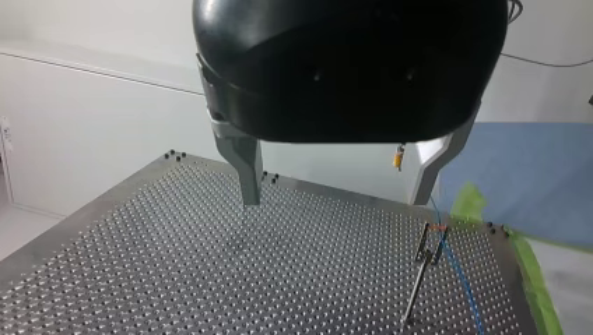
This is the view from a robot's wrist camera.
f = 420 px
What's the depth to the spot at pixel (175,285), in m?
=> 0.630
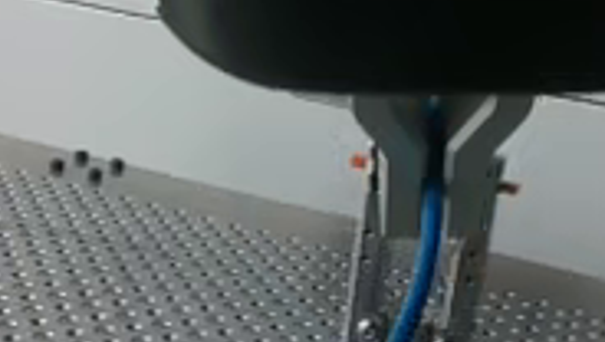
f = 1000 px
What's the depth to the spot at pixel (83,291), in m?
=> 0.530
